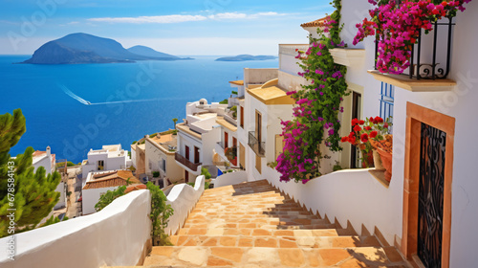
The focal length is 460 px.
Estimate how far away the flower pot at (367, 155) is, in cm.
657.4
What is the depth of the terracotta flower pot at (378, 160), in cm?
570.3
